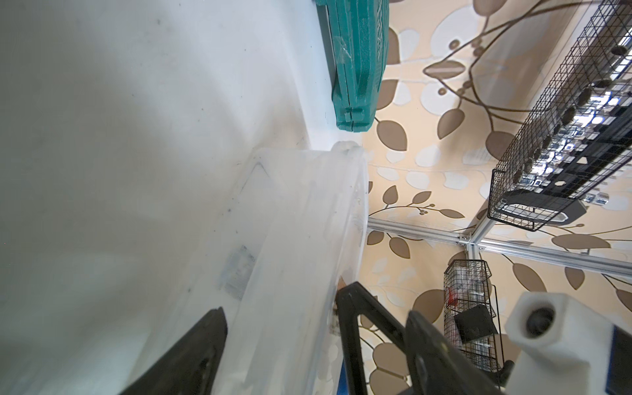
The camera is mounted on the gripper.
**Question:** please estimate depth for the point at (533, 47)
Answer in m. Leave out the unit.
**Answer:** 0.386

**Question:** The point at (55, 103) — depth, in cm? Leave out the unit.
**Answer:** 6.7

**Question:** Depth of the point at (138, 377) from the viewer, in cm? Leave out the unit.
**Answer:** 10.0

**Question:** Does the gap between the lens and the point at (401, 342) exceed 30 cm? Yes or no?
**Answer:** no

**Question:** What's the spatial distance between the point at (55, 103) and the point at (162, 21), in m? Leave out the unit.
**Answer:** 0.050

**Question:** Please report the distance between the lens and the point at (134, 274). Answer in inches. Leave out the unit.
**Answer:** 3.8

